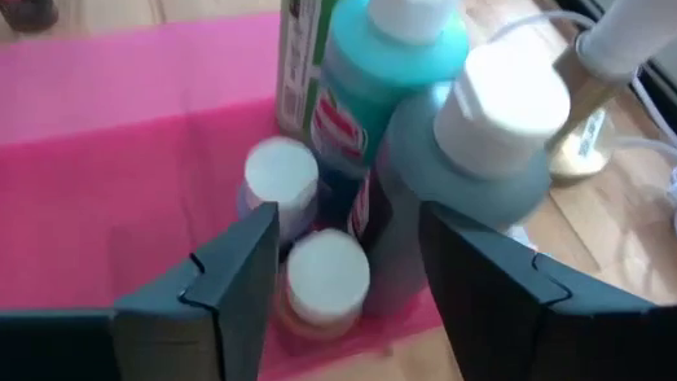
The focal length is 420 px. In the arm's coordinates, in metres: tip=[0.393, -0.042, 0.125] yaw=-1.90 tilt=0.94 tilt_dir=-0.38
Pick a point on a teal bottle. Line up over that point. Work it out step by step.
Teal bottle: at (366, 64)
Going straight down, the gripper lands at: (344, 264)
Offset right in the image ≈ 0.004 m
Offset up in the image ≈ 0.055 m
Image right, in the arm's axes = (cos(yaw), sin(yaw)) = (cos(-1.90), sin(-1.90)) = (-0.323, -0.946)
Image up, in the arm's axes = (-sin(yaw), cos(yaw)) = (0.946, -0.323)
Move = offset right × image right + offset up × image up = 0.004 × (-0.323, -0.946) + 0.055 × (0.946, -0.323) = (0.051, -0.022) m
Target = tip + move = (0.393, -0.042) + (0.051, -0.022) = (0.444, -0.064) m
Length of the move = √(0.051² + (-0.022)²) = 0.056 m
Lined up already (within 0.02 m)? 0.056 ≥ 0.02, so no
